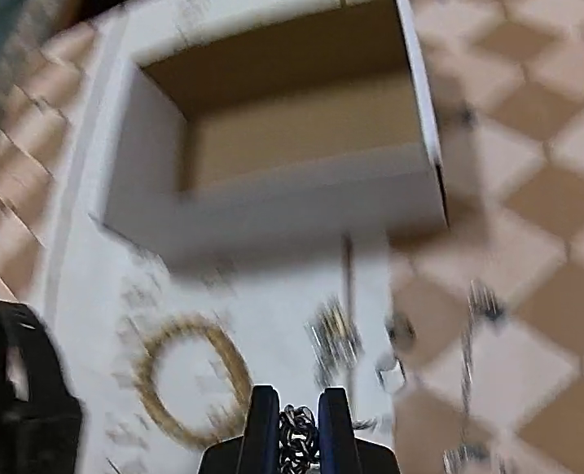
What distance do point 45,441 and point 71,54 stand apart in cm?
45.7

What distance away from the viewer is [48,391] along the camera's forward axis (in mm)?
149

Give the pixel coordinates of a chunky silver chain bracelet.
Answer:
(296,453)

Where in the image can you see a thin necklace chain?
(467, 371)

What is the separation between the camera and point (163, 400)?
282mm

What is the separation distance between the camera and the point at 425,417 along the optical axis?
229 millimetres

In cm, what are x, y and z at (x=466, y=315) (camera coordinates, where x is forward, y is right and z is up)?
(24.2, 8.8, -3.9)

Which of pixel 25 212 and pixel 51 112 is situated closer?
pixel 25 212

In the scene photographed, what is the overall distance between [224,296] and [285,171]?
0.086 m

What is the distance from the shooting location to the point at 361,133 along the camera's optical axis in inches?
12.02

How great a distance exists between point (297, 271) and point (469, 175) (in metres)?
0.113

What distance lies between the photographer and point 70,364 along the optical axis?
0.318 metres

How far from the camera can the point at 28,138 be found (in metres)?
0.446

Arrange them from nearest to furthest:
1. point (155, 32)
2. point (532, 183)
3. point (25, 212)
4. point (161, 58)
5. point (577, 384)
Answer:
point (577, 384), point (532, 183), point (161, 58), point (25, 212), point (155, 32)

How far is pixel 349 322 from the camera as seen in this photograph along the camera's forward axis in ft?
0.861

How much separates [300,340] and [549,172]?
0.555ft

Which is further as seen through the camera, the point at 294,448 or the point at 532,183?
the point at 532,183

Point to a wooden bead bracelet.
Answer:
[190,380]

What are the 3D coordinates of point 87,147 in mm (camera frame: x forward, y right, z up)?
(400, -174, 78)

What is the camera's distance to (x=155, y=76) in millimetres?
328
